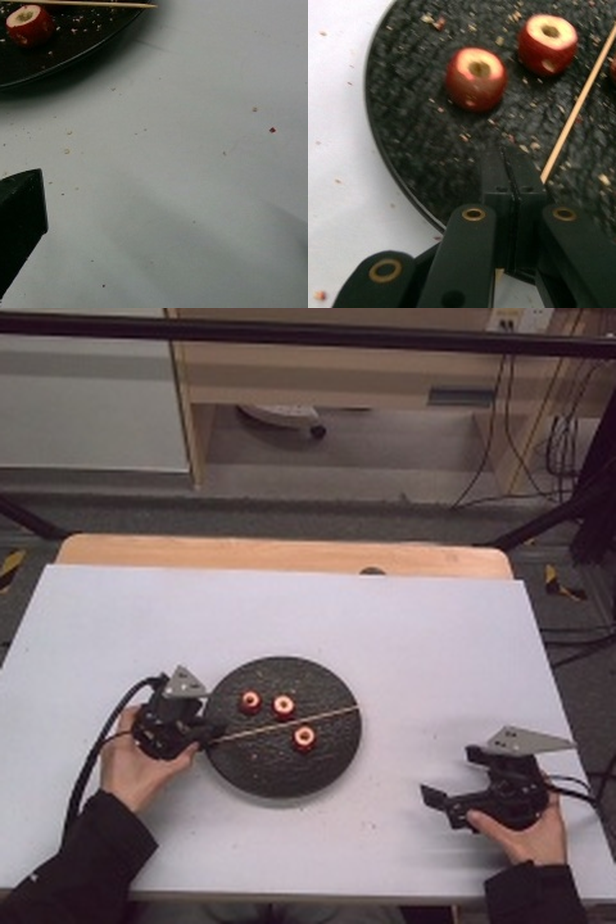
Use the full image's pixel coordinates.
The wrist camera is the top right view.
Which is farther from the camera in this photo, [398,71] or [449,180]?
[398,71]

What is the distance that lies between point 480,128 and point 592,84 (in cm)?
7.1

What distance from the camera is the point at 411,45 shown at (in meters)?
0.146

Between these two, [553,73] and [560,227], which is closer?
[560,227]

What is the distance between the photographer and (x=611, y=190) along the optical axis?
0.402 ft

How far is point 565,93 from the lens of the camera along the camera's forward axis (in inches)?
5.83

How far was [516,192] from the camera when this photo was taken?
0.259 ft

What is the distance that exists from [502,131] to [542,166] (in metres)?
0.025

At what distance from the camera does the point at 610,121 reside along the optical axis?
14.1 cm

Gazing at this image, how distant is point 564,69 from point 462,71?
0.212 feet

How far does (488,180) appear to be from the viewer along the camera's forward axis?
8.4 cm

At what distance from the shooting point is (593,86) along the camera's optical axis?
0.495ft

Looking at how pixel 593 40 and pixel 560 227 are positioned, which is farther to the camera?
pixel 593 40

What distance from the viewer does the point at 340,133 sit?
0.142 m

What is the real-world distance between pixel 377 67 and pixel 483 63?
0.050m

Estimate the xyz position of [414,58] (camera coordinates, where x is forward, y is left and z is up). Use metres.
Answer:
(0.143, 0.024, 0.049)

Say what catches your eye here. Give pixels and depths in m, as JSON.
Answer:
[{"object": "plate", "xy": [412, 159], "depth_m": 0.115}, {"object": "skewer", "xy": [583, 97], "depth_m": 0.147}, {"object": "fruits", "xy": [476, 77], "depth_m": 0.125}]

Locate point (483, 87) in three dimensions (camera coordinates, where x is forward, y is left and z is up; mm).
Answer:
(125, -10, 30)
